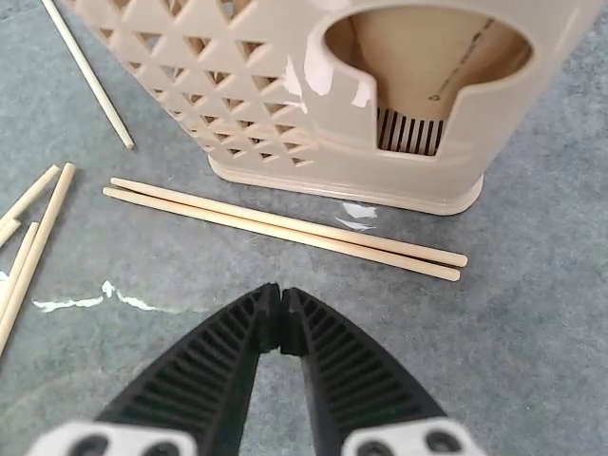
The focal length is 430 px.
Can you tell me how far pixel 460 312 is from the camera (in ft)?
0.650

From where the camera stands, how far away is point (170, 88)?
0.502ft

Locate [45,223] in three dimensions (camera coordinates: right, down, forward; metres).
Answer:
(-0.144, 0.000, 0.245)

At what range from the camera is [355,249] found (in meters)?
0.211

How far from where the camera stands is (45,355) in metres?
0.228

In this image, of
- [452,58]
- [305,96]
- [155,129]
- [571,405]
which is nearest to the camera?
[452,58]

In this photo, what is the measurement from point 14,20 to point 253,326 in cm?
30.7

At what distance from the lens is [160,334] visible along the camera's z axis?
220 mm

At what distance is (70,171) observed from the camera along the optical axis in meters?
0.253

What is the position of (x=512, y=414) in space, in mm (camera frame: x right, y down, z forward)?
(91, 81, 184)

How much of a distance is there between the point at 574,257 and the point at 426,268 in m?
0.065

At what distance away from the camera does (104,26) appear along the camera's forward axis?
12.4 centimetres

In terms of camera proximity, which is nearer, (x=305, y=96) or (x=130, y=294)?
(x=305, y=96)

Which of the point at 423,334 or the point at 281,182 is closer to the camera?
the point at 423,334

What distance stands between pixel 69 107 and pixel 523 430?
296mm

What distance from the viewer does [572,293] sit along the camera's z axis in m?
0.192

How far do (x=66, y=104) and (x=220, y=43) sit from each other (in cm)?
19.3

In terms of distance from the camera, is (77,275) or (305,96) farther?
(77,275)

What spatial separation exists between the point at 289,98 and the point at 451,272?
11.4cm

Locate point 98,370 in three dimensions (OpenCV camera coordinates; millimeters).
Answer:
(-102, 75, 221)

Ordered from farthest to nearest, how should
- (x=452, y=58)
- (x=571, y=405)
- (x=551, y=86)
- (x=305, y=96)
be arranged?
(x=551, y=86)
(x=571, y=405)
(x=305, y=96)
(x=452, y=58)

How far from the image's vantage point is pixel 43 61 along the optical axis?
11.01 inches

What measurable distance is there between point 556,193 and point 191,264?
7.19 inches
